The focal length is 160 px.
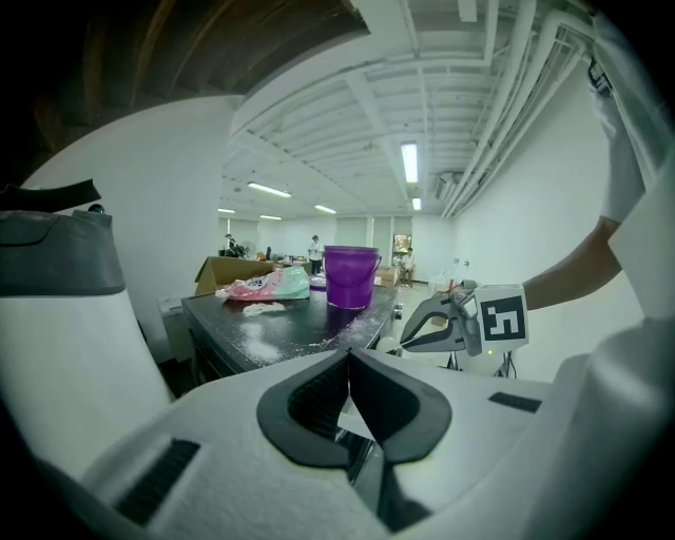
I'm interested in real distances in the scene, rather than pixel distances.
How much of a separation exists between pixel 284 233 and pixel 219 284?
4.638 meters

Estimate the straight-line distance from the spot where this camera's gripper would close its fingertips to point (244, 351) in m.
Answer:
0.205

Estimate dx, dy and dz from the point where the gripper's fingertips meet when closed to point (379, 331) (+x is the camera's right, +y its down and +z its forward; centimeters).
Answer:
(6.6, 7.1, 19.5)

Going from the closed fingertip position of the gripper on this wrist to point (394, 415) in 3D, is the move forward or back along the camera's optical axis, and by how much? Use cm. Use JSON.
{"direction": "back", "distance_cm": 5.5}

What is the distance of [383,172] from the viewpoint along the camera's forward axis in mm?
2899

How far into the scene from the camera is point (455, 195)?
9.201 feet

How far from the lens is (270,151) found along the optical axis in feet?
6.728

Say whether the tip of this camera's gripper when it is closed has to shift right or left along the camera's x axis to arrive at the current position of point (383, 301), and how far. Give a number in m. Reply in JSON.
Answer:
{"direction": "right", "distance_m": 0.120}

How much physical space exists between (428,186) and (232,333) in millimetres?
4249

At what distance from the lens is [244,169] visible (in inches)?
106.45

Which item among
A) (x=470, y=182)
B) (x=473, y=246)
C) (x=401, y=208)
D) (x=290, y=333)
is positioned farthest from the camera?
(x=401, y=208)

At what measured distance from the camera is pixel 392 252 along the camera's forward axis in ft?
15.967

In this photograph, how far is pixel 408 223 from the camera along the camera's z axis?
4615mm

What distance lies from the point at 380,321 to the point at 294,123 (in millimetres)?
2480

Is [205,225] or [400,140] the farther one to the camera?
[400,140]

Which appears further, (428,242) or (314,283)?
(428,242)

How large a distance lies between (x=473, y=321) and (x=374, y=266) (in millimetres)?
279

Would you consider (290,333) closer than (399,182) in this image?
Yes

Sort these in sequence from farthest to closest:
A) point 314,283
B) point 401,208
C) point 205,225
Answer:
point 401,208 > point 205,225 > point 314,283

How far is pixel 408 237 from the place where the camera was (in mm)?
4665

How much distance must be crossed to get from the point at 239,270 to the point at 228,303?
74.5cm

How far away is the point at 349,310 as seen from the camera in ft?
1.324

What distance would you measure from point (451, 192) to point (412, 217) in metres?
1.684

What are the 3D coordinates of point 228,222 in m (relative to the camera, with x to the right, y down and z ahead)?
(-3.753, -1.583, 4.489)

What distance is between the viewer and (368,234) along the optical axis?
487.4cm

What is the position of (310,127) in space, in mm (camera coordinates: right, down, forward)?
(-422, -1901, 1679)

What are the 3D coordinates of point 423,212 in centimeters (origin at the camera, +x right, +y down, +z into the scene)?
(246.5, -175.3, 440.4)
